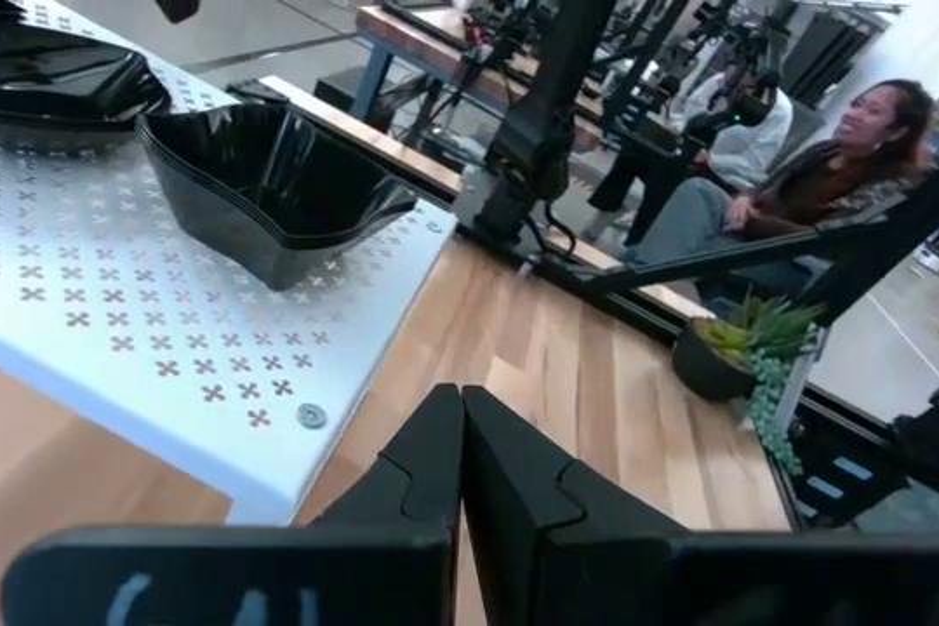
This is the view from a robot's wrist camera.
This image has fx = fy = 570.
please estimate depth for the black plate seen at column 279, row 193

0.272 m

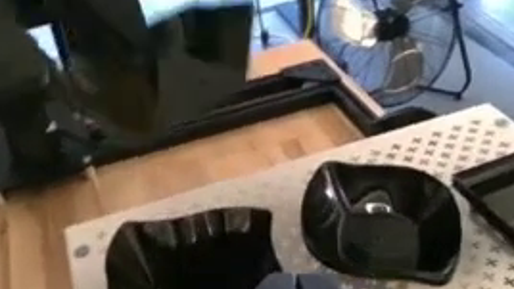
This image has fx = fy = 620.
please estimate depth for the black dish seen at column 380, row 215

0.350 m

